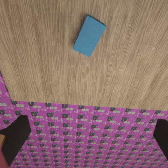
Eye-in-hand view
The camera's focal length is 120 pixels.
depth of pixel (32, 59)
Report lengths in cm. 39.9 cm
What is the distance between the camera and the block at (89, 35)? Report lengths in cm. 30.1 cm
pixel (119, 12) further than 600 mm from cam no
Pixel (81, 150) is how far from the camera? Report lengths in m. 2.474 m
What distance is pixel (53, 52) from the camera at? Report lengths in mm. 381 mm
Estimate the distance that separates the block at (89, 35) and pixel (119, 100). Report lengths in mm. 313 mm
